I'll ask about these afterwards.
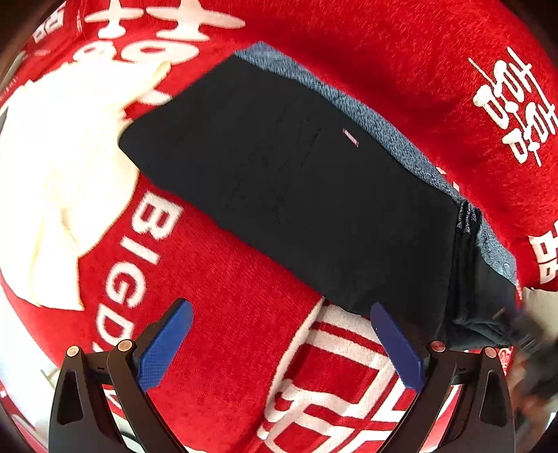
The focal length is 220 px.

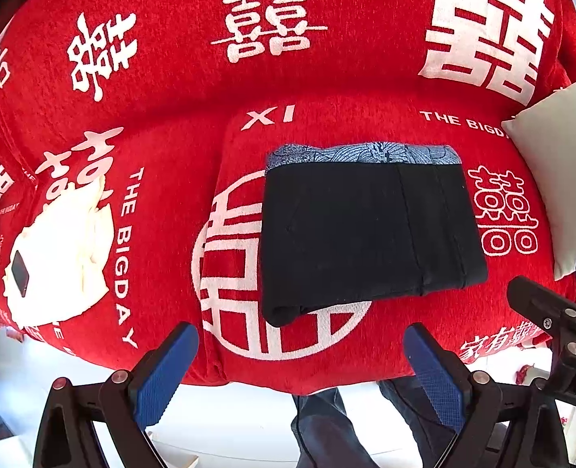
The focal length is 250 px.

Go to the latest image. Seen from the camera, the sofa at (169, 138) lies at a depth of 424mm.
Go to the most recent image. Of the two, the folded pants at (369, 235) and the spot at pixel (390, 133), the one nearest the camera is the folded pants at (369, 235).
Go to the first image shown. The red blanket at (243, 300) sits 152mm from the camera.
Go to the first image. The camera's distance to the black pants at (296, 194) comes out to 152mm.
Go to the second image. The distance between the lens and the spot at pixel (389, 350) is 284mm.
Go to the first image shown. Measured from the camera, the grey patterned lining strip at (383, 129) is 185mm away.
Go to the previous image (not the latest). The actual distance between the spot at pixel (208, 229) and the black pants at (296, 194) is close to 68mm.
